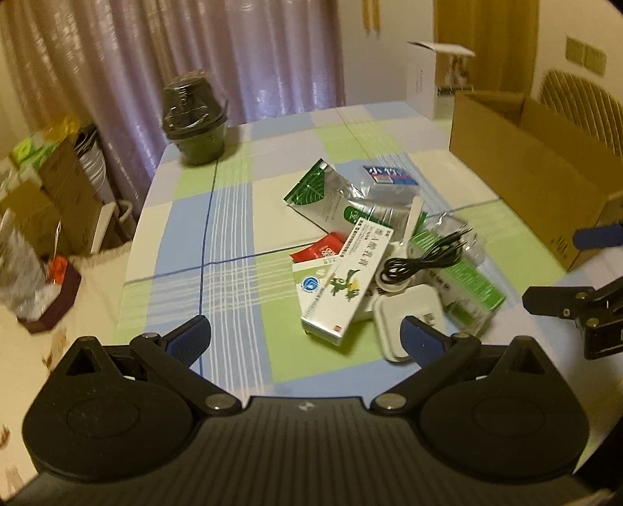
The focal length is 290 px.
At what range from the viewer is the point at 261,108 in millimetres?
1426

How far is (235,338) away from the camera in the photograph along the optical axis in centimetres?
28.4

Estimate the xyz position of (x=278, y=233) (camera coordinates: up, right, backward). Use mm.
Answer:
(20, -37, -387)

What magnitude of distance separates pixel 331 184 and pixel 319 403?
329 mm

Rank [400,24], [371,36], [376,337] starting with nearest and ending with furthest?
1. [376,337]
2. [400,24]
3. [371,36]

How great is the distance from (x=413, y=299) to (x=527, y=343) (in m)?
0.170

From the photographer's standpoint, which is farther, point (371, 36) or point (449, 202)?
point (371, 36)

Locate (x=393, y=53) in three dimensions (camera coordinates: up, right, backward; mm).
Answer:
(677, 301, -812)

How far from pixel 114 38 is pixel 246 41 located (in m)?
0.670

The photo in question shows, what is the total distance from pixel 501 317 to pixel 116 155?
5.676 ft

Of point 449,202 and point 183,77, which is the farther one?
point 183,77

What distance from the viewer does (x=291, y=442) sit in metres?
0.048

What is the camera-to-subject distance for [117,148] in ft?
4.172

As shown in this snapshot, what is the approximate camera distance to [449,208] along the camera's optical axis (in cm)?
38.8

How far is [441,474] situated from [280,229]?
36.6 cm

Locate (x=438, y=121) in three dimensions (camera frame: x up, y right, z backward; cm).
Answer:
(30.6, 31.7, -60.0)

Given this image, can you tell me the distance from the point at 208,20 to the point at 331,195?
1.295 meters

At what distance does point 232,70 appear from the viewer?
1.236 metres

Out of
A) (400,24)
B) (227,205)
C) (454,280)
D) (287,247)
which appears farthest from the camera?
(400,24)

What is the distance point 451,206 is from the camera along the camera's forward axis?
1.281ft

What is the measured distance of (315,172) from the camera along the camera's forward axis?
15.82 inches

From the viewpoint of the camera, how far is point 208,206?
0.445m

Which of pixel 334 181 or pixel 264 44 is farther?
pixel 264 44
